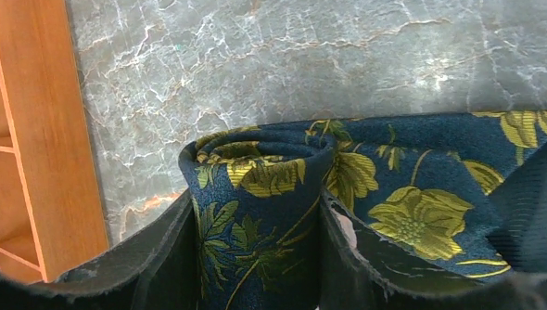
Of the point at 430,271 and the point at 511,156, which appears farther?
the point at 511,156

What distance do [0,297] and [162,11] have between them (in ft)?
0.653

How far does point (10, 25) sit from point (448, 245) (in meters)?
0.266

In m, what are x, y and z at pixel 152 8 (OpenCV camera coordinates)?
(-0.067, -0.080, 0.216)

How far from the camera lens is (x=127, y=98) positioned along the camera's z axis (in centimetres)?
24.8

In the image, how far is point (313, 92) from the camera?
0.170 m

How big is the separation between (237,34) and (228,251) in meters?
0.113

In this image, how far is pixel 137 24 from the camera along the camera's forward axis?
0.742 ft

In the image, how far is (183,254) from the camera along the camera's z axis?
108 millimetres

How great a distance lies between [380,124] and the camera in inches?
5.92

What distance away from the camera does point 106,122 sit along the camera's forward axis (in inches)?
10.54

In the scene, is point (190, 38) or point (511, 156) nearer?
point (511, 156)

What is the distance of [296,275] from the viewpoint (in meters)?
0.118

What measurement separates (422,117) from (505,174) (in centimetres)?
3.2

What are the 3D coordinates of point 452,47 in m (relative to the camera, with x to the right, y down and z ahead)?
(0.061, -0.036, 0.136)

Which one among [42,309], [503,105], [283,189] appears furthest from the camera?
[503,105]

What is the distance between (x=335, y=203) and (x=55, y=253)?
227 mm

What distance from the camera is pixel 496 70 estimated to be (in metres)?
0.130

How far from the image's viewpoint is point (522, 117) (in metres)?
0.123

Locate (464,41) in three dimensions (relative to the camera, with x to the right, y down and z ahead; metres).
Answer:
(0.063, -0.038, 0.133)

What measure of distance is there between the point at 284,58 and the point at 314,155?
7.2 cm

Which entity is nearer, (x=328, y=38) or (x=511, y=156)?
(x=511, y=156)

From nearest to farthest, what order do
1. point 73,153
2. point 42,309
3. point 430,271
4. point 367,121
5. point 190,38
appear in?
point 42,309, point 430,271, point 367,121, point 190,38, point 73,153
